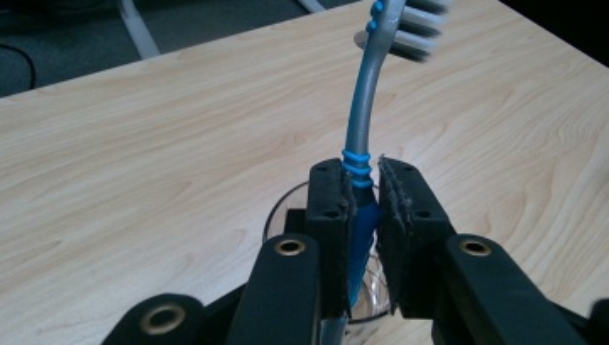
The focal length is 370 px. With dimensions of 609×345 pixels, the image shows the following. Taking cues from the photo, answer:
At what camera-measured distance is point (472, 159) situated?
0.344 metres

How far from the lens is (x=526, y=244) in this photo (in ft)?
0.960

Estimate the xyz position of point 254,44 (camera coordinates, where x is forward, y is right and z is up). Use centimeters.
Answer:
(43.0, -5.7, 14.9)

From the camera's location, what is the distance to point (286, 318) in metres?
0.054

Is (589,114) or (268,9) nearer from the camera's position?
(589,114)

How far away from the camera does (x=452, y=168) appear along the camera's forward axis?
337 mm

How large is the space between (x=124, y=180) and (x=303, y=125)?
0.163m

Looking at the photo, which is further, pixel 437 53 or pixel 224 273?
pixel 437 53

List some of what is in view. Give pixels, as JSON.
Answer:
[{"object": "toothbrush", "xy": [364, 125]}]

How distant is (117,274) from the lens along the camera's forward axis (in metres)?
0.262

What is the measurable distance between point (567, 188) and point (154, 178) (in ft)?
1.223

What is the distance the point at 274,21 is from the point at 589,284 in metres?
1.601

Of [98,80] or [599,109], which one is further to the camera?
[599,109]

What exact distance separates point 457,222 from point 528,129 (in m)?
0.158

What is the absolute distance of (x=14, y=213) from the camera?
286 mm

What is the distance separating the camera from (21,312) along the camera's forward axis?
245mm

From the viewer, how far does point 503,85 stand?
1.366 feet

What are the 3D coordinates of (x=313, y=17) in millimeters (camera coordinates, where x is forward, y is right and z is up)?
(474, 13, 201)
